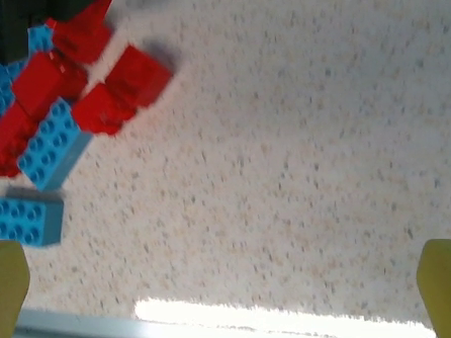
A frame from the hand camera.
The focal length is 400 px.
Prompt: Plotting raw top-origin pixel (x, y) centers on a standard y-up chart, which point sits nearer the chart's bottom, the red lego at (x=51, y=76) or the blue brick at (x=30, y=223)?
Response: the red lego

Prompt: Compared with the blue brick at (x=30, y=223), does the red lego at (x=51, y=76) have more room between it and the photo's bottom edge?
Response: yes

Prompt: If the robot shifts sideways to the camera's right, does it go toward or away from the blue brick at (x=30, y=223)?
Response: away from

